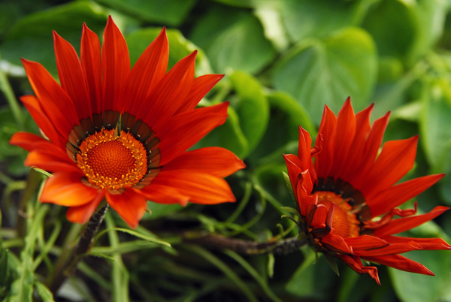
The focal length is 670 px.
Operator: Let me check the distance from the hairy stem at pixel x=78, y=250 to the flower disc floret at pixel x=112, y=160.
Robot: 0.03 meters
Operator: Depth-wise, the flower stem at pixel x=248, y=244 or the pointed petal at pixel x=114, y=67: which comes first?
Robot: the pointed petal
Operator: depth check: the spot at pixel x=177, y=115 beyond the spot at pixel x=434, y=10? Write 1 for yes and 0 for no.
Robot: 0
